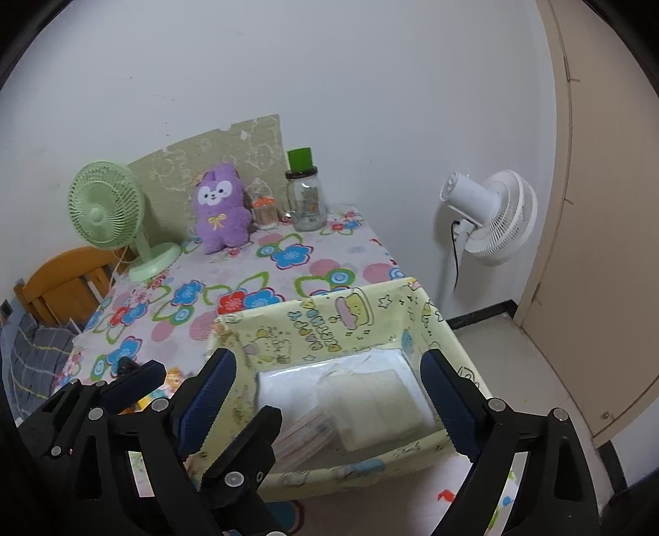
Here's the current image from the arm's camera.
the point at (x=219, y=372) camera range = 9.2 centimetres
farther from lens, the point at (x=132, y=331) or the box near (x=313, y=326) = the point at (x=132, y=331)
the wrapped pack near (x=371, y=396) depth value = 22.6 centimetres
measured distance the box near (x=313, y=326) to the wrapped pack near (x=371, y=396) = 8.9 centimetres
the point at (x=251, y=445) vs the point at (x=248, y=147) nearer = the point at (x=251, y=445)
